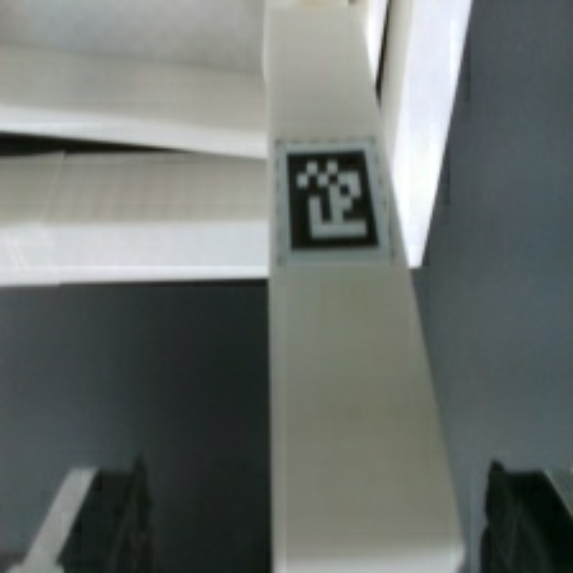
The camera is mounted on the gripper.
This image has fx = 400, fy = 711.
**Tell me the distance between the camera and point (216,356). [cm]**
26.5cm

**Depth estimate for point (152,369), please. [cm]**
26.8cm

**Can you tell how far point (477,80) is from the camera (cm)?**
18.7cm

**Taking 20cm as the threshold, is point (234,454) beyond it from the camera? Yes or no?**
yes

